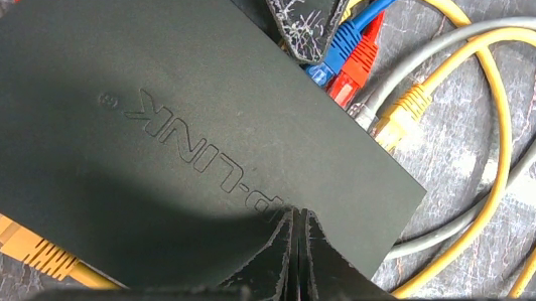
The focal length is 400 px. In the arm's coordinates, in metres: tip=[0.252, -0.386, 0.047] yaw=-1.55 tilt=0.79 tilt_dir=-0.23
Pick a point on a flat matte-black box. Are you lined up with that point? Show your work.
Flat matte-black box: pixel (157, 90)
Where the gripper would land if lowered straight down: (298, 220)
Error right in the picture ≈ -0.048 m
Error up in the picture ≈ 0.048 m
Picture right, in the arm's axes = (cos(yaw), sin(yaw)) = (cos(-1.55), sin(-1.55)) = (0.021, -1.000)
Picture up, in the arm's axes = (-sin(yaw), cos(yaw)) = (1.000, 0.021)
Move = error right × picture right + error up × picture up = -0.048 × (0.021, -1.000) + 0.048 × (1.000, 0.021) = (0.047, 0.049) m
Target = tip + move = (0.252, -0.386) + (0.047, 0.049) = (0.299, -0.337) m
Length of the move = √(0.047² + 0.049²) = 0.068 m
Lined up (within 0.02 m)? 0.068 ≥ 0.02, so no
